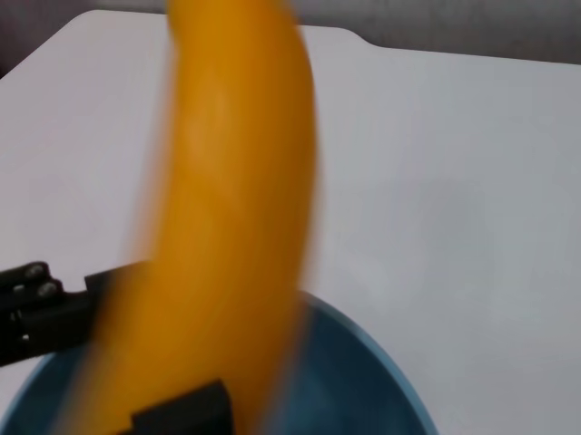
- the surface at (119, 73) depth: 0.590 metres
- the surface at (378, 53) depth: 0.509 metres
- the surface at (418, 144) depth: 0.415 metres
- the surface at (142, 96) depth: 0.552 metres
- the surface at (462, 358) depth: 0.296 metres
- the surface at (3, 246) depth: 0.448 metres
